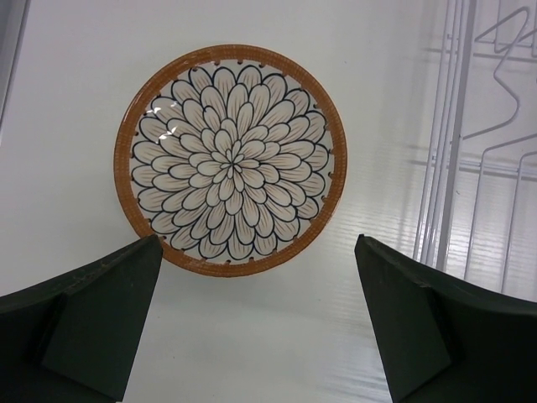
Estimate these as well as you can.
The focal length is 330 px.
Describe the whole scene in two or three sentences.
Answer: A round plate with a brown rim and a dark-outlined petal pattern sits on a plain pale surface. A white wire rack stands along the right side. Two dark gripper fingers reach in from the bottom corners.
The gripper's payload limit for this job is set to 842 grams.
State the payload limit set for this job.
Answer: 842 grams
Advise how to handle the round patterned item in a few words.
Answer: Grip the rim gently
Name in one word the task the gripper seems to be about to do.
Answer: Grasping
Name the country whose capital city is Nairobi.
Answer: Nairobi is the capital of Kenya.
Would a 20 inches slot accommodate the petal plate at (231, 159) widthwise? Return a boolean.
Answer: True
